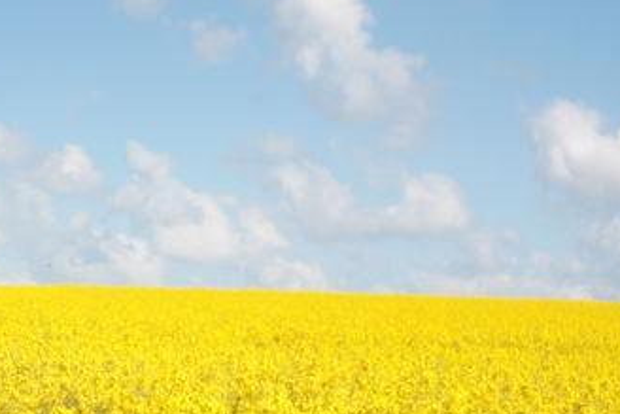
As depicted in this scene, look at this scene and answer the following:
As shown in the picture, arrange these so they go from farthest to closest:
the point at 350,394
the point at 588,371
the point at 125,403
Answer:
the point at 588,371
the point at 350,394
the point at 125,403

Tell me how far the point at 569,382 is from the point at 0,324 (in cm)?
1424

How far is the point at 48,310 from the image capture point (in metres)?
27.2

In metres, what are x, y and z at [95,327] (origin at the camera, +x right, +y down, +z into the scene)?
(-5.92, 3.36, 20.77)

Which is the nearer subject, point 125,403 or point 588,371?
point 125,403

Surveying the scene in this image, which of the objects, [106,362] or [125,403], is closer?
[125,403]

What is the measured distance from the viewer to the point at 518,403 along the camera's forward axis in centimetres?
1242

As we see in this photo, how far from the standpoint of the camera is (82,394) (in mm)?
10283

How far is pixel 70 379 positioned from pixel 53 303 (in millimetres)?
22212

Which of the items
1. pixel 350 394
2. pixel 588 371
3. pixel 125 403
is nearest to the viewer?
pixel 125 403

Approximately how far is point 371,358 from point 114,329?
755 cm

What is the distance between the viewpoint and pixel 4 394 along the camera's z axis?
9851 mm

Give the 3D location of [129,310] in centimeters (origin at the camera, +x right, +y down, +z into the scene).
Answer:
(-681, 395, 2860)

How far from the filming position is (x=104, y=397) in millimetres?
9864

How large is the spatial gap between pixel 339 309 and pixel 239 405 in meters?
25.6

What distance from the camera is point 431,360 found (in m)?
17.6

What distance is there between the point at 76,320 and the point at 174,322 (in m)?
3.07

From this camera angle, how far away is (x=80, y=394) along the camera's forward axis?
33.8ft

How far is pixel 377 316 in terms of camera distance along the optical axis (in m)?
31.7

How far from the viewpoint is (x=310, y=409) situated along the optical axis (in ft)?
35.3

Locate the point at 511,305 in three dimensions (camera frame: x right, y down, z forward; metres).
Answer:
(11.38, 5.83, 47.88)

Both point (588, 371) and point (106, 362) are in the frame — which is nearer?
point (106, 362)

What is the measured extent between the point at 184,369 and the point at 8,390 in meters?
3.37
